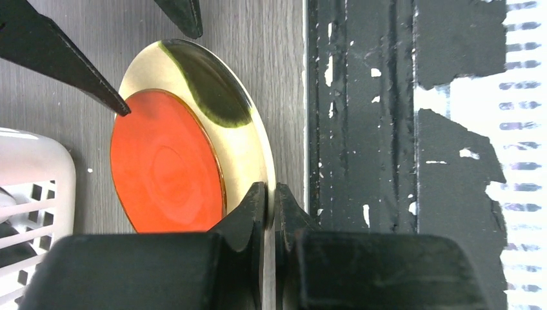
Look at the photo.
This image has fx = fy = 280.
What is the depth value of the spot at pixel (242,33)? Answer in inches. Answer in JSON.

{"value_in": 7.9}

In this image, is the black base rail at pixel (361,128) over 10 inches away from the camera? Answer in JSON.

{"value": false}

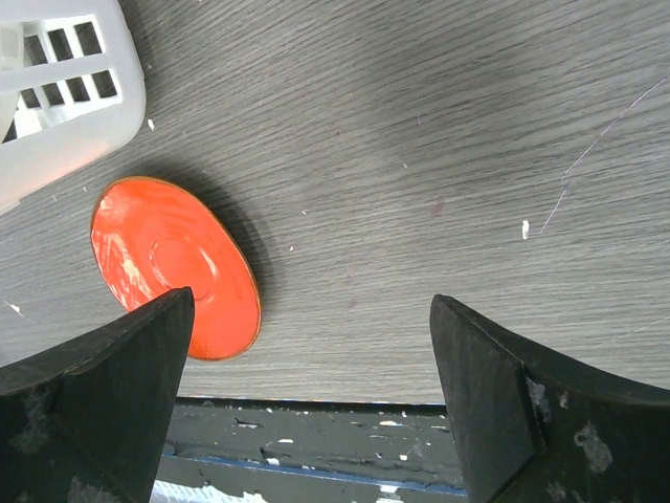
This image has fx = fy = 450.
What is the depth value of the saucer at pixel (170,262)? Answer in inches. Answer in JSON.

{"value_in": 9.9}

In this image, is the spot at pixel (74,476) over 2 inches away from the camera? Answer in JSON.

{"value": true}

